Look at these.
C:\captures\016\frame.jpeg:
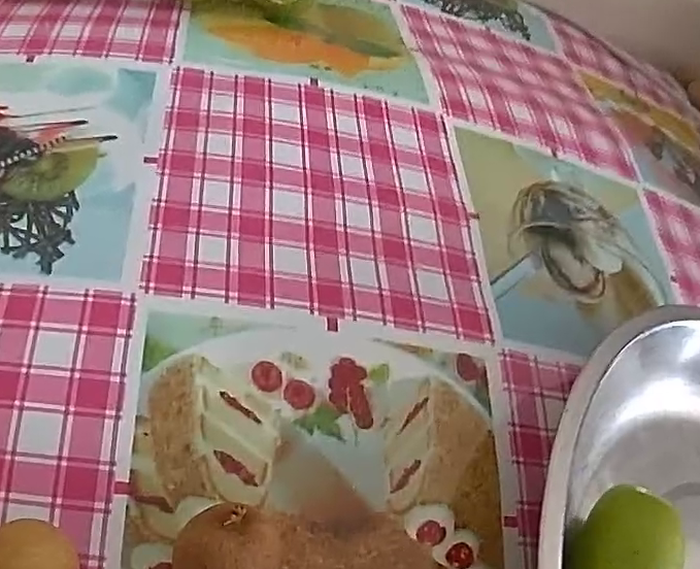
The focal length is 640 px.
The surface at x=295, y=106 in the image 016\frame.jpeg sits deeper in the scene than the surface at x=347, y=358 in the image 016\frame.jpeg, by 6.8 cm.
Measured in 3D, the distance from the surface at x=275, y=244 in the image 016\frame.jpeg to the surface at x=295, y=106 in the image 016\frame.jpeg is 7.9 cm.
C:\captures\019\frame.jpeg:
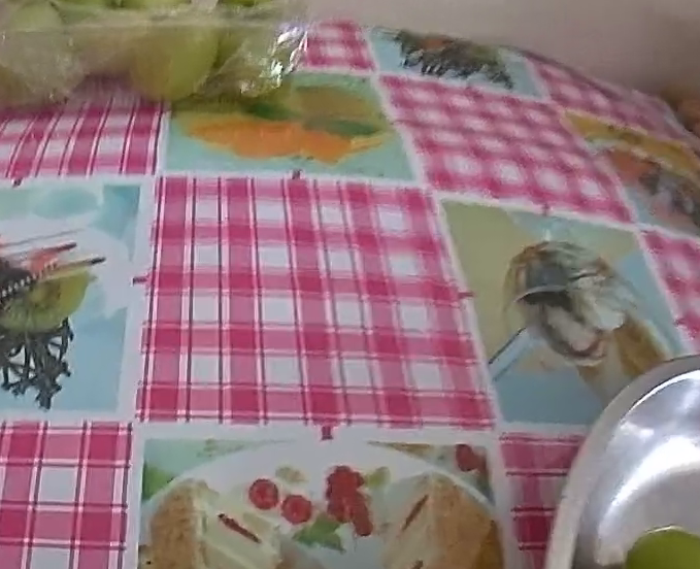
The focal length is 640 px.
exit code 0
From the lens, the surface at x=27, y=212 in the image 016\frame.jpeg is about 19.6 cm away.
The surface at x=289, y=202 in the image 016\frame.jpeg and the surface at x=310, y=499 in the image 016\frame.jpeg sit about 11.0 cm from each other.
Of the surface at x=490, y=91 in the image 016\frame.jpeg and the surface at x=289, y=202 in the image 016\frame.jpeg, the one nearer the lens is the surface at x=289, y=202 in the image 016\frame.jpeg.
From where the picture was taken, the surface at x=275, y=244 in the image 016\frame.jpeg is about 21.9 cm away.
